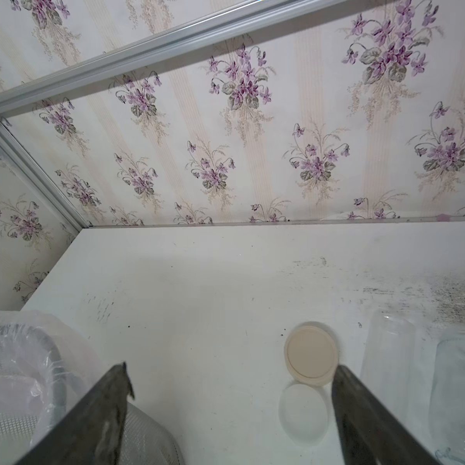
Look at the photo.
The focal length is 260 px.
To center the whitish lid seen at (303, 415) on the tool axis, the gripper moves 4.1 inches to the right and 11.3 inches down.
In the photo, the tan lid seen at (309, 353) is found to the right of the gripper.
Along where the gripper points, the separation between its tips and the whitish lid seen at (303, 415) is 6.1 inches.
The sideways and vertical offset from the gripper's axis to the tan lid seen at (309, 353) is 4.9 inches to the right and 10.0 inches down.
